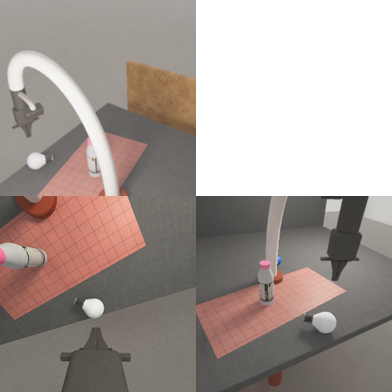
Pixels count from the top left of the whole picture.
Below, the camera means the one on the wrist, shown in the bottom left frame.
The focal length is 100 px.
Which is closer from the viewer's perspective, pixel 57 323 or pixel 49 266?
pixel 49 266

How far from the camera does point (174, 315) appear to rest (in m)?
1.244

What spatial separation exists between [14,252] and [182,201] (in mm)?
381

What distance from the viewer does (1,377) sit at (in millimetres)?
1592

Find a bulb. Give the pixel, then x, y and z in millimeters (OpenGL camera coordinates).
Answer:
[91,307], at (-18, -35, -274)

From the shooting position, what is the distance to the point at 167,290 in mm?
312

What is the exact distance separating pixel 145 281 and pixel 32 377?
2.178 metres

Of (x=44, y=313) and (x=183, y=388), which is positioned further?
(x=183, y=388)

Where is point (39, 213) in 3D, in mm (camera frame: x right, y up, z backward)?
(-135, 185, -236)

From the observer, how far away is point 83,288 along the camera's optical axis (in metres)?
0.312

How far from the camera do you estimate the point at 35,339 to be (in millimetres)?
1367

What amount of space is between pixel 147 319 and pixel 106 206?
1.285 meters

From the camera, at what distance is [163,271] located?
0.294 meters

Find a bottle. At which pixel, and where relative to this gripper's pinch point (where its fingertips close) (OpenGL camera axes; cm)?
(21, 256), offset (-13.8, 13.0, -1.1)

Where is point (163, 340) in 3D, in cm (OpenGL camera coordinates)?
(86.5, -60.6, -135.6)

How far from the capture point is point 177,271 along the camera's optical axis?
0.294 meters

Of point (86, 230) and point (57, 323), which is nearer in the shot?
point (86, 230)

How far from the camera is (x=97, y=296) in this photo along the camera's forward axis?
0.319 m

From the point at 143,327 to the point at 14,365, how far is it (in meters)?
1.929
